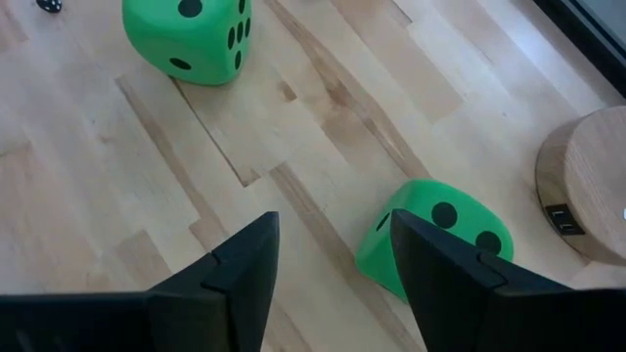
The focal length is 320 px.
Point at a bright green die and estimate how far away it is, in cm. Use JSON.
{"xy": [188, 34], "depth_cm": 22.6}
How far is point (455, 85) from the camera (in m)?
0.311
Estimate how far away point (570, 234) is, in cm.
27.1
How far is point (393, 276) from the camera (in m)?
0.197
